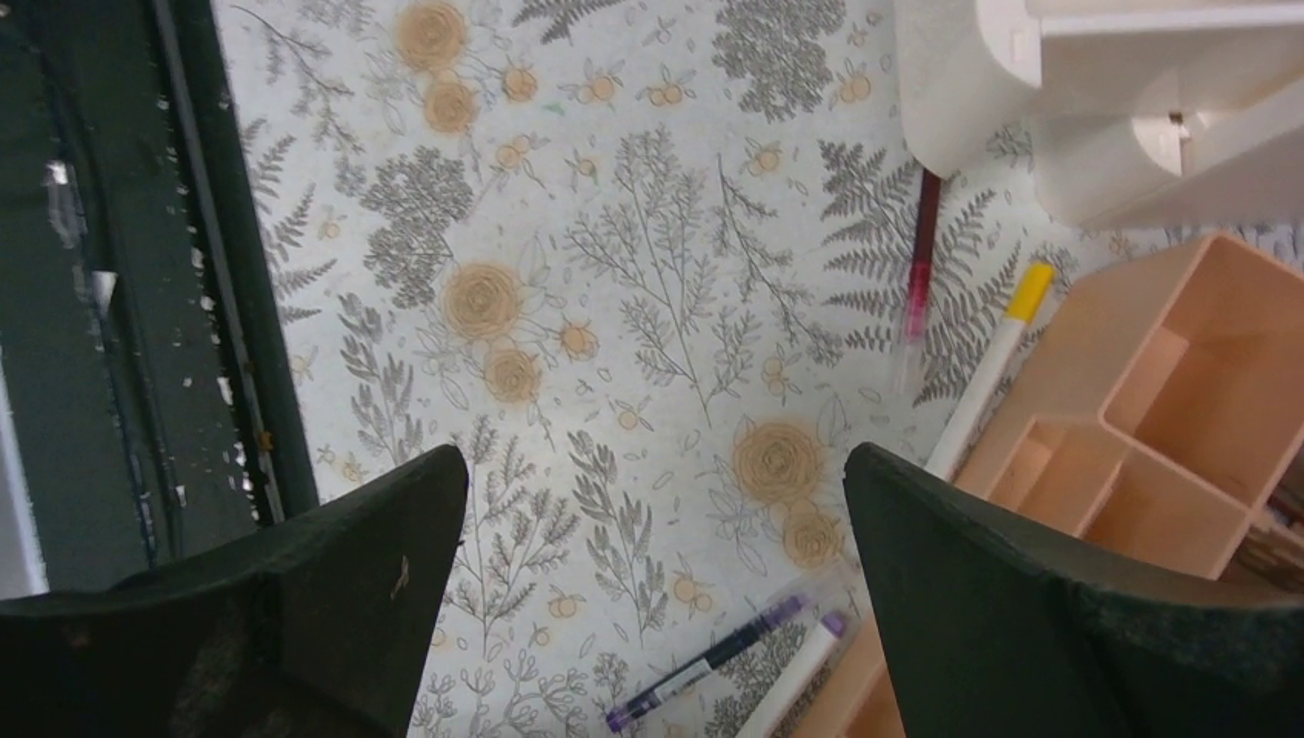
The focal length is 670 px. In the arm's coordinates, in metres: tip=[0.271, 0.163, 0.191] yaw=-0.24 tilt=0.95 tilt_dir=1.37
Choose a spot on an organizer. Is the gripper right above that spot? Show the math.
Organizer: pixel (1138, 446)
Going straight down, the gripper lands at: (685, 441)
Error right in the picture ≈ 0.166 m
Error up in the picture ≈ -0.002 m
Picture right, in the arm's axes = (cos(yaw), sin(yaw)) = (cos(-0.24), sin(-0.24)) = (0.971, -0.238)
Picture up, in the arm's axes = (-sin(yaw), cos(yaw)) = (0.238, 0.971)
Move = error right * picture right + error up * picture up = 0.166 * (0.971, -0.238) + (-0.002) * (0.238, 0.971) = (0.161, -0.041) m
Goal = tip + move = (0.271, 0.163) + (0.161, -0.041) = (0.432, 0.122) m
Distance to move = sqrt(0.161^2 + (-0.041)^2) = 0.166 m
Lined up (within 0.02 m)? 0.166 >= 0.02, so no
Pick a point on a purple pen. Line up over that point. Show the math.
Purple pen: pixel (789, 606)
Going straight down, the gripper lands at: (685, 441)
Error right in the picture ≈ 0.051 m
Error up in the picture ≈ -0.081 m
Picture right, in the arm's axes = (cos(yaw), sin(yaw)) = (cos(-0.24), sin(-0.24)) = (0.971, -0.238)
Picture up, in the arm's axes = (-sin(yaw), cos(yaw)) = (0.238, 0.971)
Move = error right * picture right + error up * picture up = 0.051 * (0.971, -0.238) + (-0.081) * (0.238, 0.971) = (0.030, -0.091) m
Goal = tip + move = (0.271, 0.163) + (0.030, -0.091) = (0.301, 0.072) m
Distance to move = sqrt(0.030^2 + (-0.091)^2) = 0.096 m
Lined up before the move (within 0.02 m)? 0.096 >= 0.02, so no
